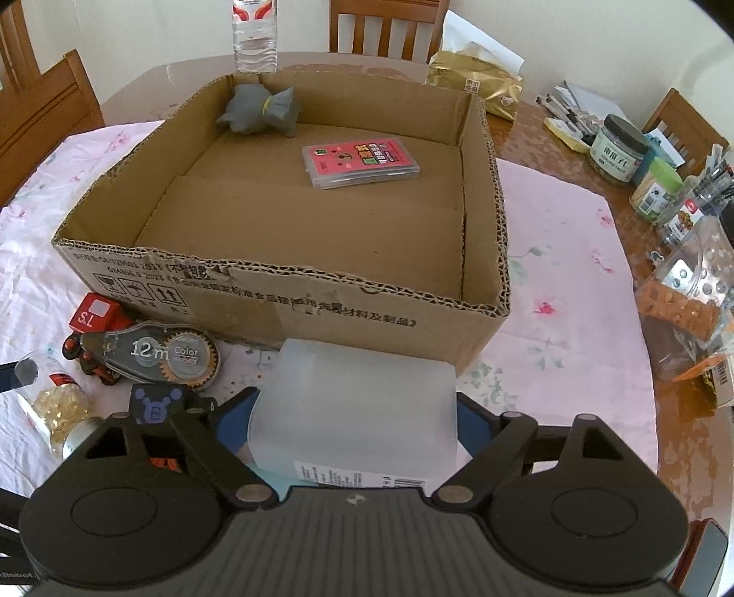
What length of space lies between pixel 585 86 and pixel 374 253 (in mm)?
1329

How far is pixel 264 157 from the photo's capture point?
27.4cm

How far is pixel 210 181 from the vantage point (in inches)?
9.79

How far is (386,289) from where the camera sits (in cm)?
12.6

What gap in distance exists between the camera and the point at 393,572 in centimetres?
3.8

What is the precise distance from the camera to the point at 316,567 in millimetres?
38

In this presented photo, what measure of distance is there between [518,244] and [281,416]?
22.6cm

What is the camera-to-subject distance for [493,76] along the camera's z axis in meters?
0.34

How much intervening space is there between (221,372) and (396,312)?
0.12m

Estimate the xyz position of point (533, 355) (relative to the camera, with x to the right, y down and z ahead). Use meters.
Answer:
(0.118, 0.027, 0.203)

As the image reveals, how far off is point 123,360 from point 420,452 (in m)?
0.16

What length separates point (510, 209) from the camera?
0.27 meters

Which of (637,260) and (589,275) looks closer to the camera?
(589,275)

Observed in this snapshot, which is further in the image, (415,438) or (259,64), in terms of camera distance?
(259,64)

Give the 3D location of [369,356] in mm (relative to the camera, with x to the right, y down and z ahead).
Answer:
(6, 19, 155)

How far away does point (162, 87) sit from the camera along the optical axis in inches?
16.28

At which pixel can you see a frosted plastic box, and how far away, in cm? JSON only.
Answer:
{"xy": [356, 423], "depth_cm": 12.7}

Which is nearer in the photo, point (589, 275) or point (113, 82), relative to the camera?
point (589, 275)

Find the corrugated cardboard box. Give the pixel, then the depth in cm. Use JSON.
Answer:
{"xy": [285, 294], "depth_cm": 13.9}
